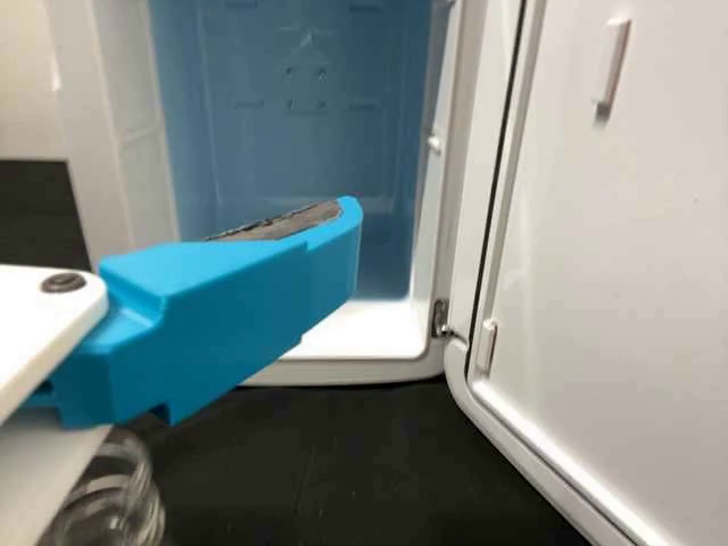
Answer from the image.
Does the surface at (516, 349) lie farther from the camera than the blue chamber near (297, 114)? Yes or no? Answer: No
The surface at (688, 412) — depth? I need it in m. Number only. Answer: 0.212
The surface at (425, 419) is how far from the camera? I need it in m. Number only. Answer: 0.371
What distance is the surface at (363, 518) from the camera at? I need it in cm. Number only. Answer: 29.3
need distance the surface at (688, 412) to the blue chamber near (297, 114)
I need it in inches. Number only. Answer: 14.1
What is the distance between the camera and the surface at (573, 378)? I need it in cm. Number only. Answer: 27.1
